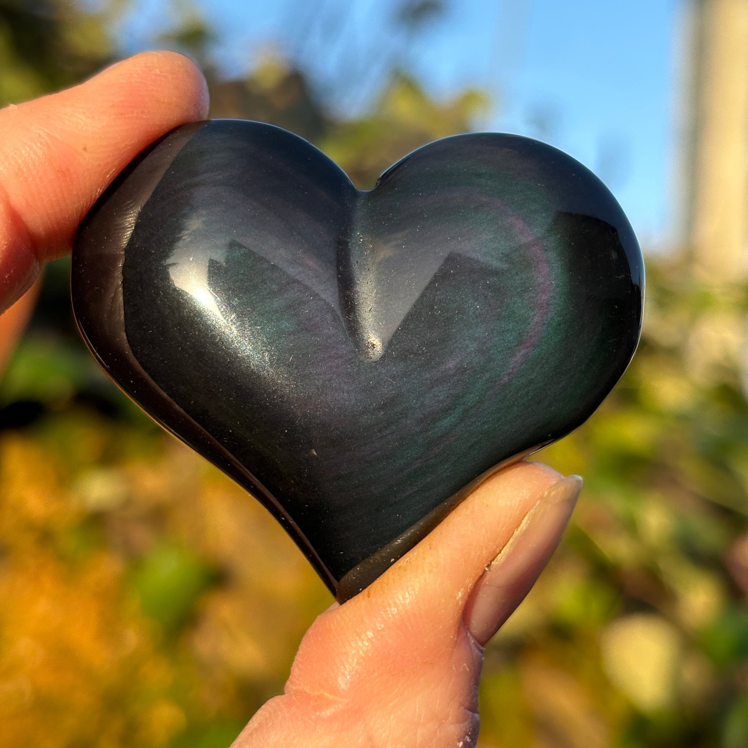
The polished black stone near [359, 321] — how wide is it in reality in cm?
5.8 centimetres
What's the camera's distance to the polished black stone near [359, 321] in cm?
11.5 centimetres
